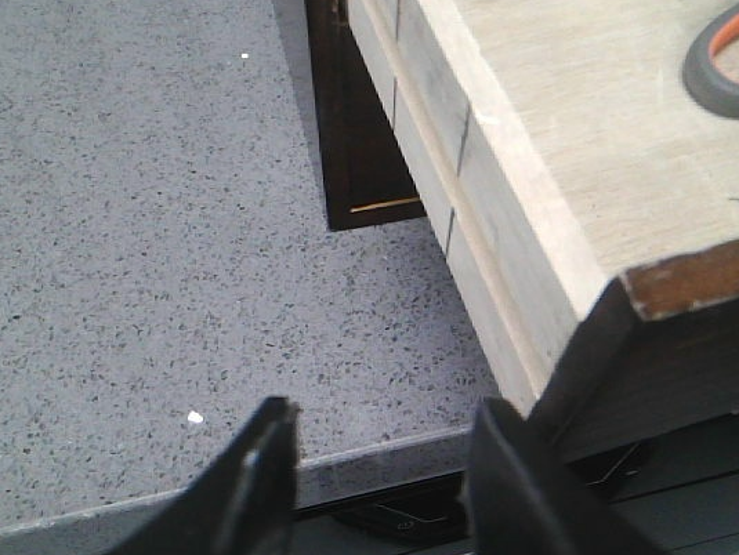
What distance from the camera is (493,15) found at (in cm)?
25.3

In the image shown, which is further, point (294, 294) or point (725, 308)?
point (294, 294)

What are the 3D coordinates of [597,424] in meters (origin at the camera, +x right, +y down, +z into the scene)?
(0.048, 0.031, 0.143)

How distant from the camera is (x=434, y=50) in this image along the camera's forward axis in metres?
0.165

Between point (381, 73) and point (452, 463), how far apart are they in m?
0.168

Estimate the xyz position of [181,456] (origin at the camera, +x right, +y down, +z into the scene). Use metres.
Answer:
(-0.075, 0.071, 0.278)

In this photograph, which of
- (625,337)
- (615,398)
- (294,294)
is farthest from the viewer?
(294,294)

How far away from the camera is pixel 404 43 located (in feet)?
0.621

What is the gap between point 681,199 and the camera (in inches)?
8.06

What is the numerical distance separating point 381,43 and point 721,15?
4.82 inches

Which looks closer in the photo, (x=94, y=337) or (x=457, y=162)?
(x=457, y=162)

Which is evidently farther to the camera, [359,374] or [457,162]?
[359,374]

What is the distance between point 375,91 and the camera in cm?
28.1

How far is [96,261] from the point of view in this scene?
0.338m

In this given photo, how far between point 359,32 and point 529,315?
0.140m

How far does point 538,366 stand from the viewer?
0.477ft

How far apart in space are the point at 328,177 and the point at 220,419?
0.384 feet

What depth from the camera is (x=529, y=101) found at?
229 millimetres

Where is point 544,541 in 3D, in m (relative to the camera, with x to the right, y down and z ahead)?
(0.019, 0.029, 0.076)

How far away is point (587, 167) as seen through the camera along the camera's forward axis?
0.212 meters

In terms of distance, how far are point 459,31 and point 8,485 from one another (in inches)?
9.43

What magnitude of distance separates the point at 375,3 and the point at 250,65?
225mm

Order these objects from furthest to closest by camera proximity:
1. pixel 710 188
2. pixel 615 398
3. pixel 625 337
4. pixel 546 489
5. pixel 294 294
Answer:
pixel 294 294, pixel 710 188, pixel 615 398, pixel 625 337, pixel 546 489
